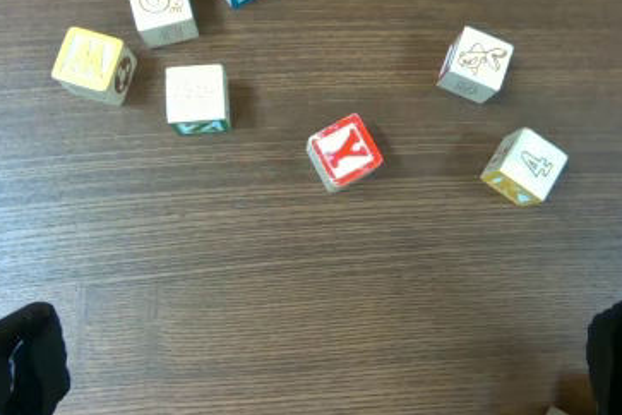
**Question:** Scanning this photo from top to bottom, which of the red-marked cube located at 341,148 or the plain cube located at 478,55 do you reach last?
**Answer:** the red-marked cube

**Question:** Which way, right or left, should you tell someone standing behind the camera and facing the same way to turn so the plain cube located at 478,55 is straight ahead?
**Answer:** right

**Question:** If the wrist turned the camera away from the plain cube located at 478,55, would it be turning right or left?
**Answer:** left

